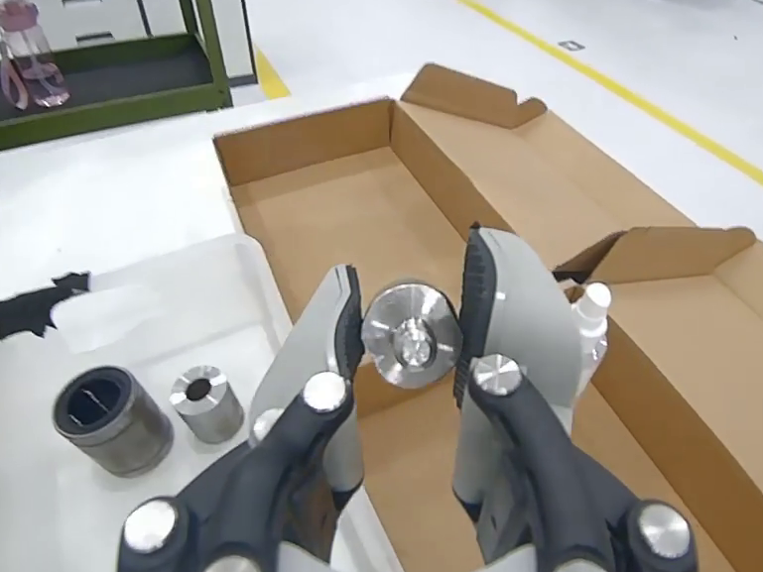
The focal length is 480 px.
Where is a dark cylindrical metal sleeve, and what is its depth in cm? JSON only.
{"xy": [111, 425], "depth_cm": 29.2}
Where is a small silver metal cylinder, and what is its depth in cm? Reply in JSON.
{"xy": [205, 404], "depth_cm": 32.3}
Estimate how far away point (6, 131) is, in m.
0.880
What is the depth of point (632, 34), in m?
2.663
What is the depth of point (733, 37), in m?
2.812
